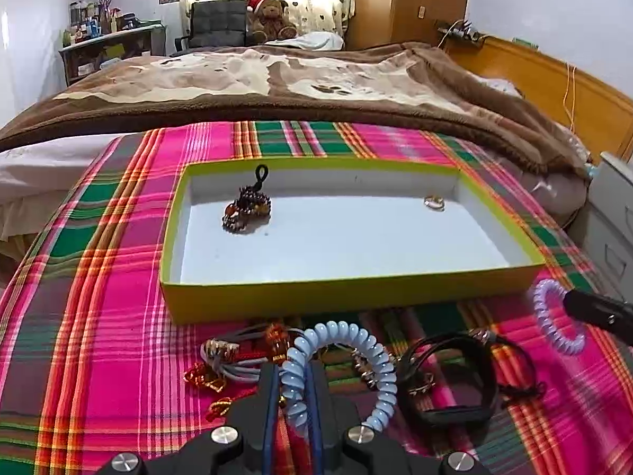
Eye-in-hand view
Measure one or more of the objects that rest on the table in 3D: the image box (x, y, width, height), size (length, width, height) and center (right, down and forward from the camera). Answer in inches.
black wristband: [397, 330, 146, 104]; [4.1, 2.2, 0.9]; [3.5, 2.9, 6.2] in

